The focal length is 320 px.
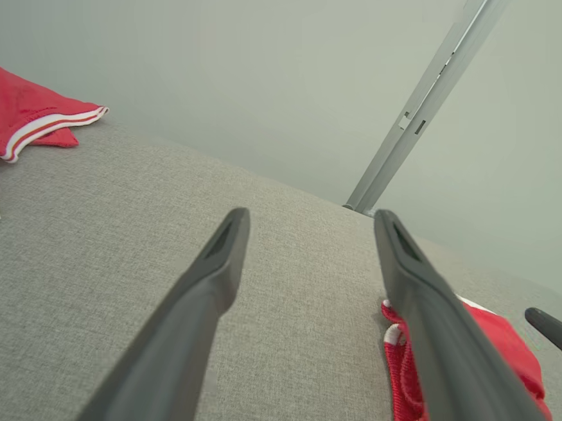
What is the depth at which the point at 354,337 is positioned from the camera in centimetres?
26.2

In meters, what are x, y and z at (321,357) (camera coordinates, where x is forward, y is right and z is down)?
(0.236, 0.030, 0.110)

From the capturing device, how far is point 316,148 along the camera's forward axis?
72.8cm

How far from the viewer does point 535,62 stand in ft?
1.996

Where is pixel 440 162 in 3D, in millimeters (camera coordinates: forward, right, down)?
(737, 389, -117)

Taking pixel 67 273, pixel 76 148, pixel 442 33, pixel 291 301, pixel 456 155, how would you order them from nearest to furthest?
1. pixel 67 273
2. pixel 291 301
3. pixel 76 148
4. pixel 442 33
5. pixel 456 155

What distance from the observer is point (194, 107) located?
2.274 feet

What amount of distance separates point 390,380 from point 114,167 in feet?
1.059

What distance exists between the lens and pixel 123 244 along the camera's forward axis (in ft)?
0.822

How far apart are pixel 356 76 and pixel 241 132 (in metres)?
0.279

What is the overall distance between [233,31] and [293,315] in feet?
1.886

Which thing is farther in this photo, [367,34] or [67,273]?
[367,34]

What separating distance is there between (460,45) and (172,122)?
638 mm

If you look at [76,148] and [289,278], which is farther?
[76,148]

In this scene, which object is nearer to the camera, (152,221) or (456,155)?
(152,221)

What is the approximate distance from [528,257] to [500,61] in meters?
0.582

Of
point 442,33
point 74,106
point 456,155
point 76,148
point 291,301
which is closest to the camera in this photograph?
point 291,301

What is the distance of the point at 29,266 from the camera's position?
20.8 cm

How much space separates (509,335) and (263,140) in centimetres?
58.6

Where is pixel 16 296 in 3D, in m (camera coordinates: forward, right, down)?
(0.191, -0.158, 0.051)

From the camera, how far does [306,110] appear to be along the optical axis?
68.3 centimetres

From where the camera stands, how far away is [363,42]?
0.608 m

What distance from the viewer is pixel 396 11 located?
1.889 feet
